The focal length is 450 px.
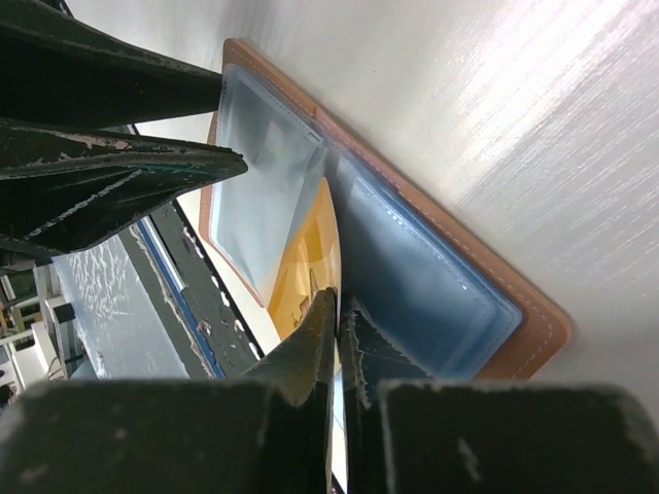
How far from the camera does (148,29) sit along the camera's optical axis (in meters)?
0.23

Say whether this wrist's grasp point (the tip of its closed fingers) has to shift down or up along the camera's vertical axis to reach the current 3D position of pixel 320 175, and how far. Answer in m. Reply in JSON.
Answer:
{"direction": "up", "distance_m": 0.041}

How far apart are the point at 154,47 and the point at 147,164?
11.8 cm

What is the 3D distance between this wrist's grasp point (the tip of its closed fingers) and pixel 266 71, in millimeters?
86

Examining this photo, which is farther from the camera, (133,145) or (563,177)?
(133,145)

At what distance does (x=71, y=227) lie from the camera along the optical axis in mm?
170

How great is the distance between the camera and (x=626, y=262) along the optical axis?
9.0cm

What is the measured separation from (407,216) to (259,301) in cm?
11.1

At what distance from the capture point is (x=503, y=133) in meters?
0.10

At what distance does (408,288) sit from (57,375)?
942 mm

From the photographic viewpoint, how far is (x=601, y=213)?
0.09 metres

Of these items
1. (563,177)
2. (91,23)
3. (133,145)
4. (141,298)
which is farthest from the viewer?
(141,298)

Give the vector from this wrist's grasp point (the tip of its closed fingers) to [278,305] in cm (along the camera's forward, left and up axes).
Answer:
(4.5, 2.5, -0.8)

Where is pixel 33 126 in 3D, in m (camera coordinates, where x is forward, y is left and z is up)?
(0.130, 0.085, 0.035)

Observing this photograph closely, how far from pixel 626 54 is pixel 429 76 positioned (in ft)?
0.15

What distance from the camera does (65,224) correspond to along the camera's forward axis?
0.17 m

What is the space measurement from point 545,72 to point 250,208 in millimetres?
128

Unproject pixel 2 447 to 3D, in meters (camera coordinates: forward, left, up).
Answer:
(0.032, 0.023, -0.014)

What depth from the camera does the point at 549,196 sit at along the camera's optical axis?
9.8 cm

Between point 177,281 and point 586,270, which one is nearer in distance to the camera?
point 586,270

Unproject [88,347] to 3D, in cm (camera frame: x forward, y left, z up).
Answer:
(70.2, 37.6, -15.7)

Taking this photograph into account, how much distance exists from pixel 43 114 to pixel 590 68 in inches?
7.21

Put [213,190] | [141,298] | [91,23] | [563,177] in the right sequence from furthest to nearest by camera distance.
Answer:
1. [141,298]
2. [91,23]
3. [213,190]
4. [563,177]

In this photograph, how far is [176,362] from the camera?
346 mm

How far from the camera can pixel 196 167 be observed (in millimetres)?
156

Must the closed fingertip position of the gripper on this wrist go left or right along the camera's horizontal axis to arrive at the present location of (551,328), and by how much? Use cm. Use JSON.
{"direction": "right", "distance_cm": 4.9}

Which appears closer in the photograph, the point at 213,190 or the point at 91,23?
the point at 213,190
